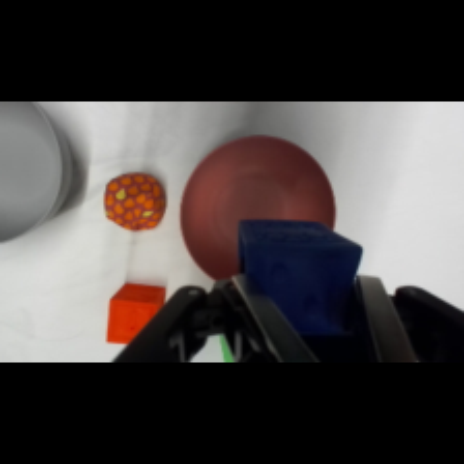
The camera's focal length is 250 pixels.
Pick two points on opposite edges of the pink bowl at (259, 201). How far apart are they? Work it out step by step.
Real size ≈ 16.8 cm
Edges: (184, 230), (320, 166)
Size in the image = sqrt((320 - 184)^2 + (230 - 166)^2) = 150 px
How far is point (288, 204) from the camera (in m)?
0.33
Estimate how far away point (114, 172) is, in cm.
31.4
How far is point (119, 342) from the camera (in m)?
0.30
